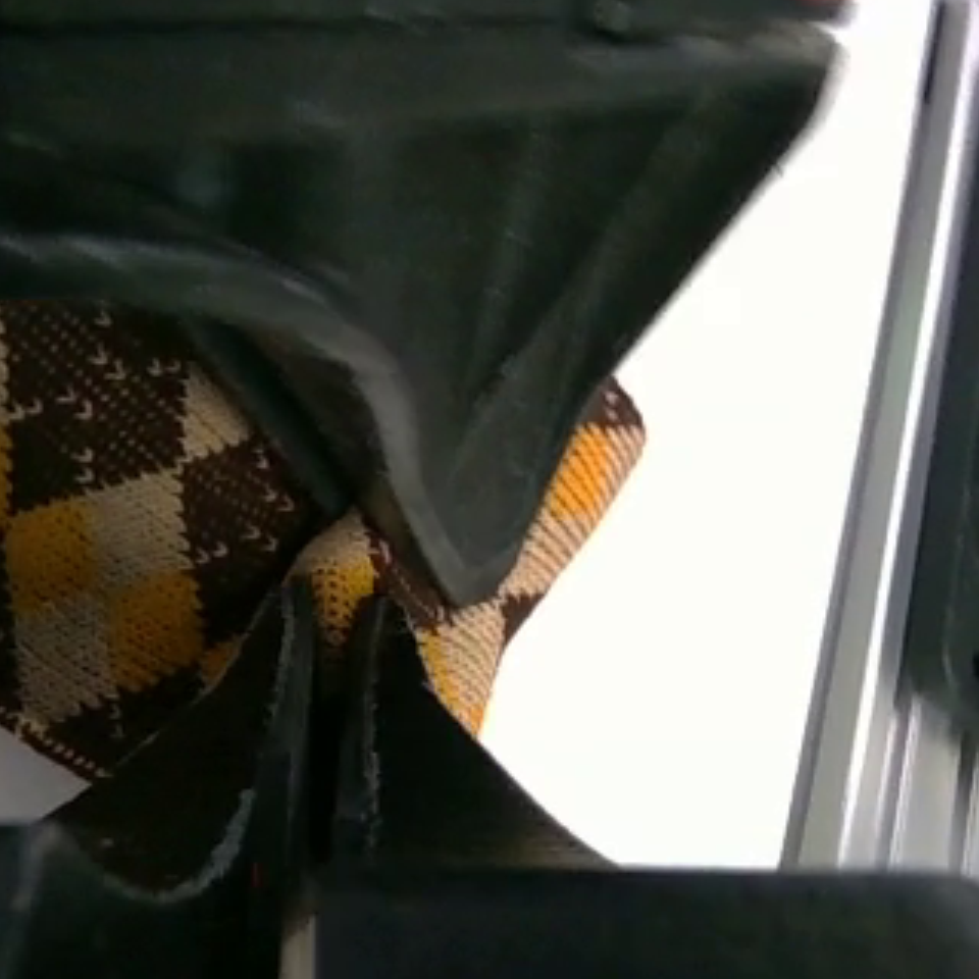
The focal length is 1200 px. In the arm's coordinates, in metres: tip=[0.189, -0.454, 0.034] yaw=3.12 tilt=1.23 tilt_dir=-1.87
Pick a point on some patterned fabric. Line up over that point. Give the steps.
Patterned fabric: at (19, 487)
Spot straight below the gripper: (251, 637)
Error right in the image ≈ -0.040 m
Error up in the image ≈ 0.012 m
Image right, in the arm's axes = (cos(yaw), sin(yaw)) = (cos(3.12), sin(3.12)) = (-1.000, 0.022)
Image up, in the arm's axes = (-sin(yaw), cos(yaw)) = (-0.022, -1.000)
Move = error right × image right + error up × image up = -0.040 × (-1.000, 0.022) + 0.012 × (-0.022, -1.000) = (0.040, -0.013) m
Goal = tip + move = (0.189, -0.454) + (0.040, -0.013) = (0.229, -0.467) m
Length of the move = √(0.040² + (-0.013)²) = 0.042 m
Lined up already (within 0.02 m)? 0.042 ≥ 0.02, so no
